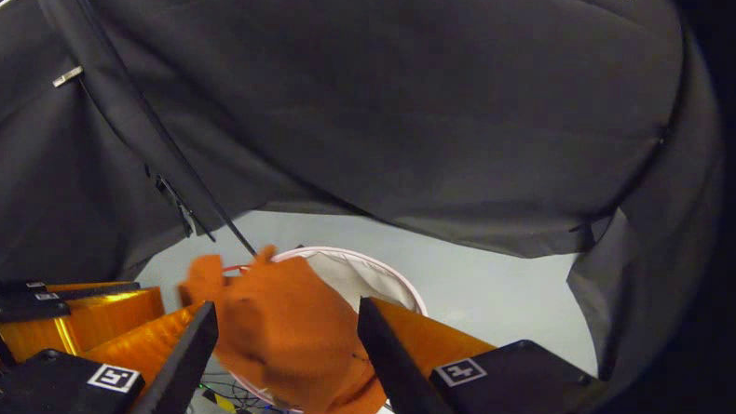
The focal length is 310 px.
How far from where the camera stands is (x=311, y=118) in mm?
683

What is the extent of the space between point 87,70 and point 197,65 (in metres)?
0.40

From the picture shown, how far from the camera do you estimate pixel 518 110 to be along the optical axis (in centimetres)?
54.7

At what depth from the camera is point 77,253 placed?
83.3 centimetres

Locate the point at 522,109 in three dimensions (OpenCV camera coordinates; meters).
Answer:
(0.346, -0.212, 0.542)

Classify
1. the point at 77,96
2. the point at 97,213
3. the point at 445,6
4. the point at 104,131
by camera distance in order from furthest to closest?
the point at 97,213 > the point at 104,131 > the point at 77,96 > the point at 445,6

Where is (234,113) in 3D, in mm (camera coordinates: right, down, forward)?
(-354, -287, 706)

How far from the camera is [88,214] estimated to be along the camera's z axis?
786mm

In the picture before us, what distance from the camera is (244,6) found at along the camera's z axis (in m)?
0.42

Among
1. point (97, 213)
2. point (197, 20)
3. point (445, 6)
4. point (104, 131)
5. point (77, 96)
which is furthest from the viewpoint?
point (97, 213)

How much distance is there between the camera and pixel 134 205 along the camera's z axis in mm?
907

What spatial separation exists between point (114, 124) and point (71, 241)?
681mm

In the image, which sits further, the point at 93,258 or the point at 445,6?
the point at 93,258

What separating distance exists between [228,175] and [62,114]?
0.67 metres

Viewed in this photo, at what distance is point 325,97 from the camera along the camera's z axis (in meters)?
0.62

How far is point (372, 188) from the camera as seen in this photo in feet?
2.92

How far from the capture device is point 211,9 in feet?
1.39

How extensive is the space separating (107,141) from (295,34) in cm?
77.1

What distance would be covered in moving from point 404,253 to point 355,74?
71.6cm

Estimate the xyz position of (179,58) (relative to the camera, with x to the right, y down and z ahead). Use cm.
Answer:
(-45.3, -42.7, 54.4)

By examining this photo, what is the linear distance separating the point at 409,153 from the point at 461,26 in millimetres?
383

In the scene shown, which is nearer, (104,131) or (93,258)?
(104,131)

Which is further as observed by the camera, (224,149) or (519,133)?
(224,149)
